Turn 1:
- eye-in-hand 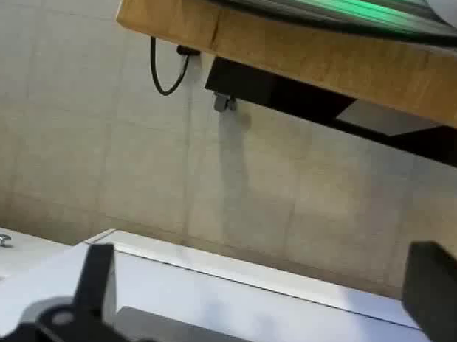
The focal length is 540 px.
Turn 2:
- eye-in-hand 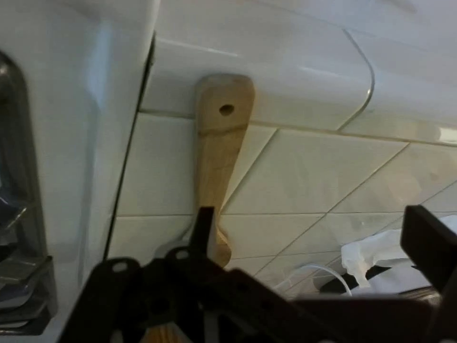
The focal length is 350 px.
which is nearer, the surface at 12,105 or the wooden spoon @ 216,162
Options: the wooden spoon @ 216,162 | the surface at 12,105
the surface at 12,105
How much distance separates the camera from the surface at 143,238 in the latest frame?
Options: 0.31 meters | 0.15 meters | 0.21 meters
0.31 meters
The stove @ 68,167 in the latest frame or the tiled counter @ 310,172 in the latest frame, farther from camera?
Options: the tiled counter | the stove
the tiled counter
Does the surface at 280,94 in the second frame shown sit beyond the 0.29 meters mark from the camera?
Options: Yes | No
No
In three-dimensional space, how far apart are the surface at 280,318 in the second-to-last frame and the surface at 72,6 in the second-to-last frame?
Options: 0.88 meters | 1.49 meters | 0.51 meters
0.88 meters
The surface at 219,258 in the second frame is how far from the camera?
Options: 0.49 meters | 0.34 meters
0.34 meters
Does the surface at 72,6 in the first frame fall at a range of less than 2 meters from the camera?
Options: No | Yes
Yes
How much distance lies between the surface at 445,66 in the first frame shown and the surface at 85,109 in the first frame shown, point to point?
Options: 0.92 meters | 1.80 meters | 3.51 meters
0.92 meters
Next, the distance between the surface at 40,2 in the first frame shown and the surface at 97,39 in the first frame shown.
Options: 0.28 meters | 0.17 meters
0.17 meters
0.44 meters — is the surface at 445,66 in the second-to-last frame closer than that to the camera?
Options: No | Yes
No
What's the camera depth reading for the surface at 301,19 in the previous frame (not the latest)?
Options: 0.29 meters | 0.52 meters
0.52 meters
